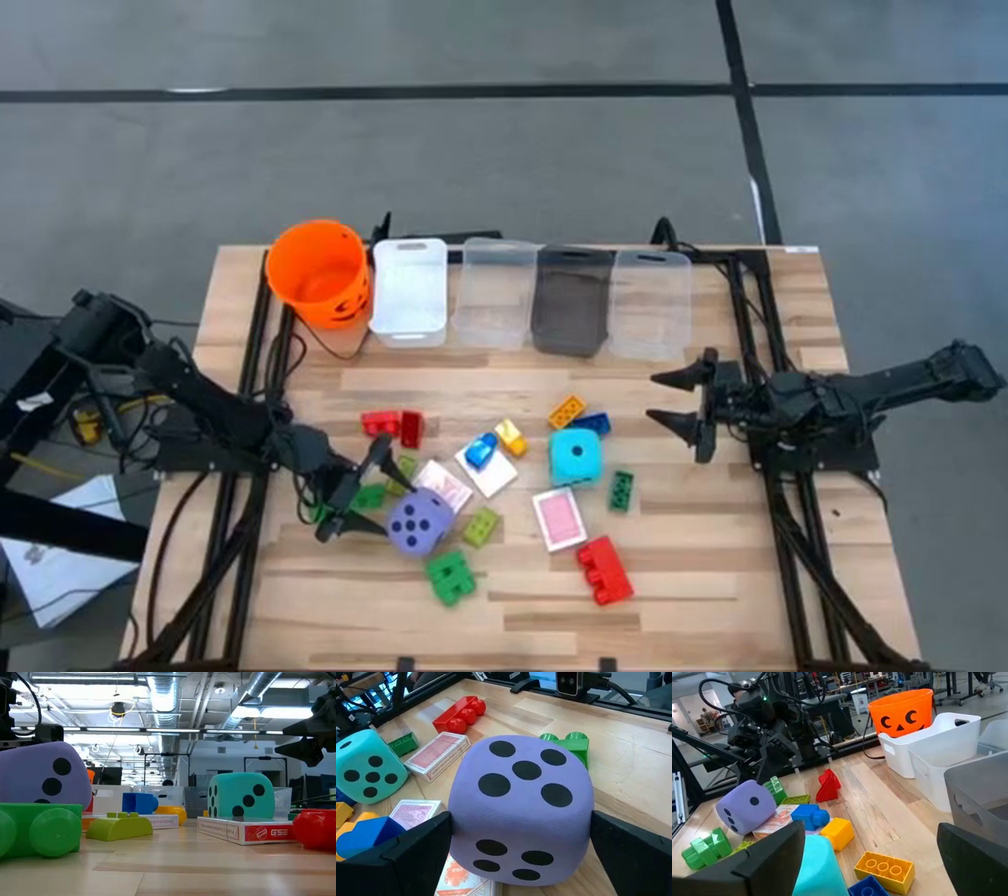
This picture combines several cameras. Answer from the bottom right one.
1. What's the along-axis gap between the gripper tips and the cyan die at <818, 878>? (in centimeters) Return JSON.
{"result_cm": 6.6}
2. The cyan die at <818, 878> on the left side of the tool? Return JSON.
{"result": true}
